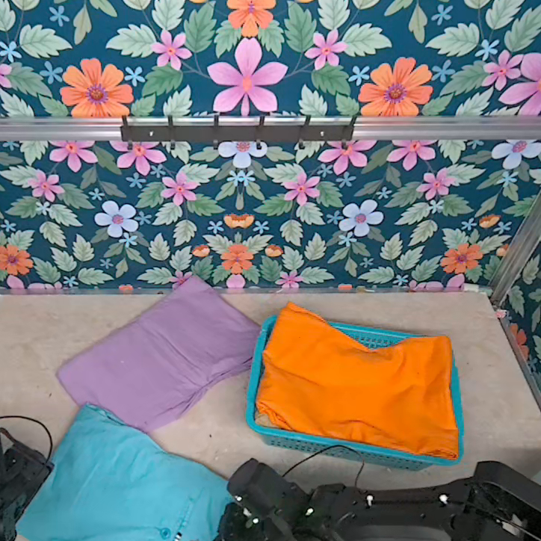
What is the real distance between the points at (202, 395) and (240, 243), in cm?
34.4
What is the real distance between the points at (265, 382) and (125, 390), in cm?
28.3
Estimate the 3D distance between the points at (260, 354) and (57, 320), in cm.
46.6
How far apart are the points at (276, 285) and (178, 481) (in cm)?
53.6
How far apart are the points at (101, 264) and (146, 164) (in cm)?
27.1
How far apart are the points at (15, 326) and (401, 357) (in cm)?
78.3
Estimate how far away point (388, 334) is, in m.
1.05
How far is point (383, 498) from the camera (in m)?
0.61
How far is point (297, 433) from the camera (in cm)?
89.4
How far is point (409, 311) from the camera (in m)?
1.22
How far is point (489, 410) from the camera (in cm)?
103.8
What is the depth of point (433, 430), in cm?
90.3
